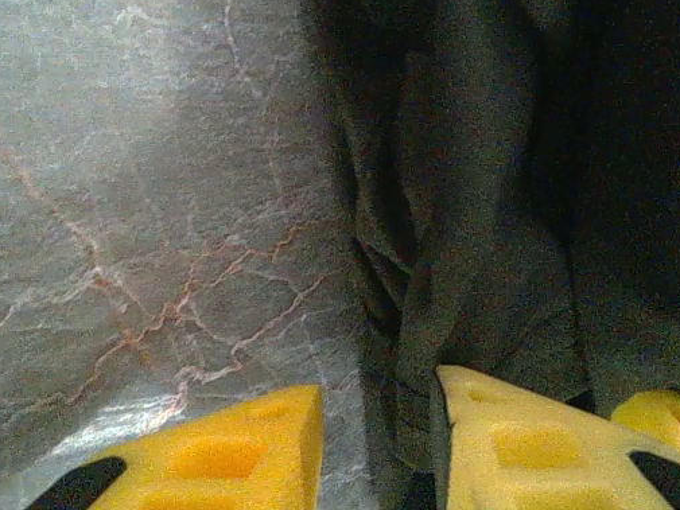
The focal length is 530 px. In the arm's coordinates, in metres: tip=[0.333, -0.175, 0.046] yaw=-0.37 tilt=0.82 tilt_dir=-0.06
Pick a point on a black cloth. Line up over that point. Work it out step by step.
Black cloth: pixel (547, 43)
Where the gripper would land: (267, 333)
Error right in the image ≈ 0.025 m
Error up in the image ≈ 0.059 m
Image right, in the arm's axes = (cos(yaw), sin(yaw)) = (cos(-0.37), sin(-0.37)) = (0.932, -0.362)
Image up, in the arm's axes = (-sin(yaw), cos(yaw)) = (0.362, 0.932)
Move = error right × image right + error up × image up = 0.025 × (0.932, -0.362) + 0.059 × (0.362, 0.932) = (0.045, 0.046) m
Goal = tip + move = (0.333, -0.175) + (0.045, 0.046) = (0.378, -0.129) m
Distance to move = √(0.045² + 0.046²) = 0.064 m
Already lined up (within 0.02 m)? 0.064 ≥ 0.02, so no
